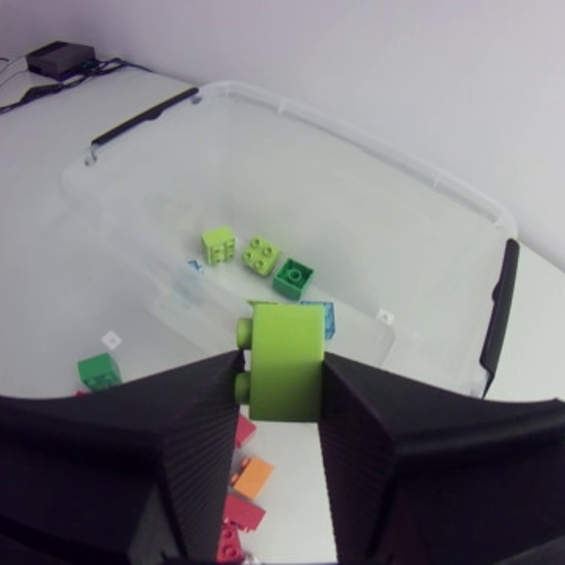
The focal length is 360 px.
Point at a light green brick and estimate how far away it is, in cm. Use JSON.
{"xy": [289, 358], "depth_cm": 8.5}
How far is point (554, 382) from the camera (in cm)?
33.1
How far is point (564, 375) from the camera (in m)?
0.337
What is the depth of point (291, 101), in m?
0.277
